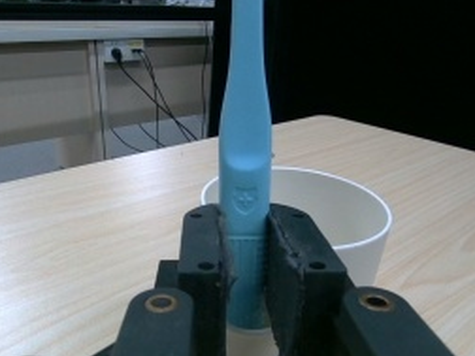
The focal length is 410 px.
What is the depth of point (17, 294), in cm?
25.6
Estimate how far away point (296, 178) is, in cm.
19.7
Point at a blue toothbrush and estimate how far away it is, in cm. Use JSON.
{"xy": [245, 119], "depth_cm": 8.3}
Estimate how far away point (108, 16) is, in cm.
103.5
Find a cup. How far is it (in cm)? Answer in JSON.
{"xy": [347, 211], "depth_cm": 18.6}
